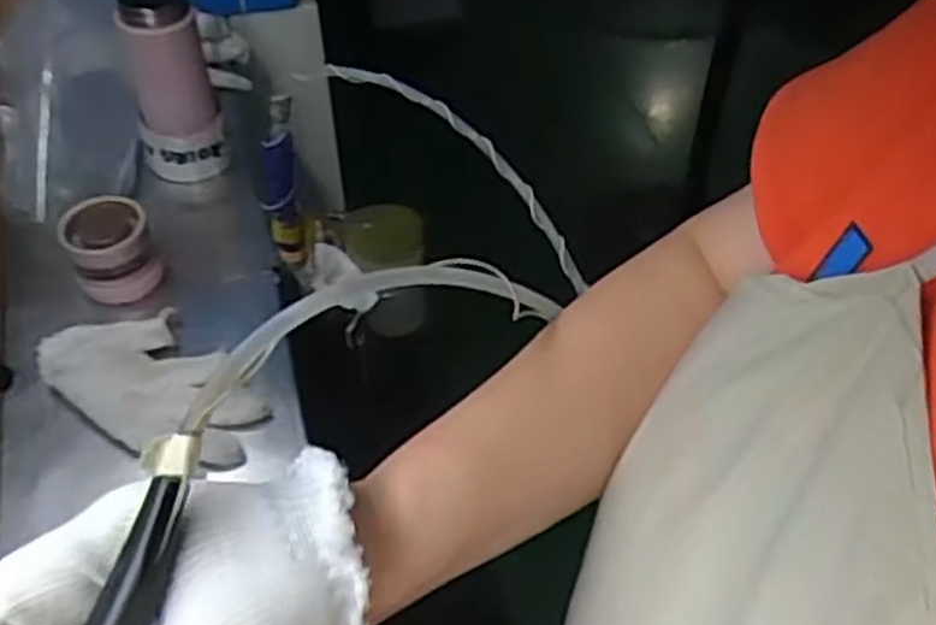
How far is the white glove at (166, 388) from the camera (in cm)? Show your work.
Edges: (74, 326), (240, 466)
Actual size ≈ 16.8 cm
Apparent size = √((240 - 74)² + (466 - 326)²) = 217 px
Focal length ≈ 910 px
Depth = focal length × actual size / apparent size = 910 × 16.8 / 217 = 70.5 cm
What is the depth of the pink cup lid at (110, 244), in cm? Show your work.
Edges: (92, 197), (129, 304)
Actual size ≈ 9.5 cm
Apparent size = √((129 - 92)² + (304 - 197)²) = 113 px
Depth = focal length × actual size / apparent size = 910 × 9.5 / 113 = 76.5 cm
